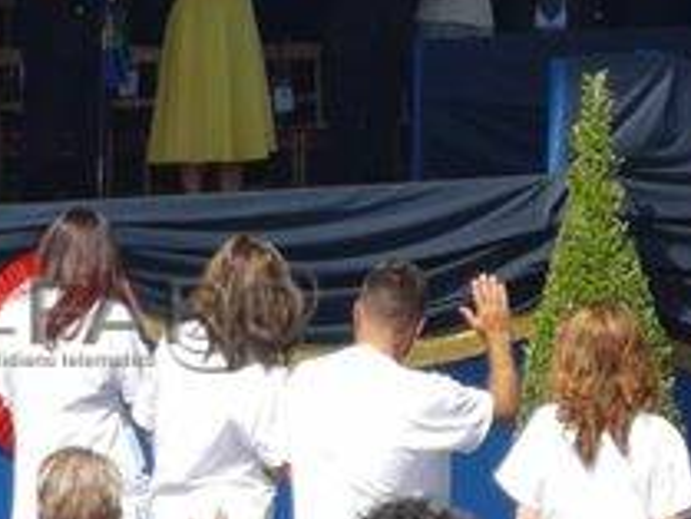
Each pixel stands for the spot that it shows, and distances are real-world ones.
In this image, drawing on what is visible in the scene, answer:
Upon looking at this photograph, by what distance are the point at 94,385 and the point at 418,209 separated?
408 centimetres

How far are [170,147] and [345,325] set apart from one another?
254 cm

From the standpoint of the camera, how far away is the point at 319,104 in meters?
19.8

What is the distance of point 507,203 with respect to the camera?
16.7 metres

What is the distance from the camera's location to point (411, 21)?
62.3 ft

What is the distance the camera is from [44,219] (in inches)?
623

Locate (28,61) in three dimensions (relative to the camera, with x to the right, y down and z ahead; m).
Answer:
(-1.44, -0.90, 18.61)

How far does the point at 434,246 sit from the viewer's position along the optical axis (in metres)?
16.6

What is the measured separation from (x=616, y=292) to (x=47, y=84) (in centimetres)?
342

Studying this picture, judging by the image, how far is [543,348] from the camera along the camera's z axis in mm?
16354

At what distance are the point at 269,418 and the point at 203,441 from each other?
21 centimetres

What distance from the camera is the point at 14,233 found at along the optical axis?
51.9 feet

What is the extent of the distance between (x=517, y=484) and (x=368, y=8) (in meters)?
7.26

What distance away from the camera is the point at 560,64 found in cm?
1695

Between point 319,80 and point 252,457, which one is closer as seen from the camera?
point 252,457

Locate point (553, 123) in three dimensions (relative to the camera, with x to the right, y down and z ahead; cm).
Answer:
(86, -56, 1701)

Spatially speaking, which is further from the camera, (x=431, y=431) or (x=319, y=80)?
(x=319, y=80)

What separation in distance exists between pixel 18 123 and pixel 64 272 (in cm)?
698

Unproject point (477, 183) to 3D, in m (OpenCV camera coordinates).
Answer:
(0.53, -0.31, 16.69)

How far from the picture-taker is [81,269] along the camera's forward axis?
1242 cm
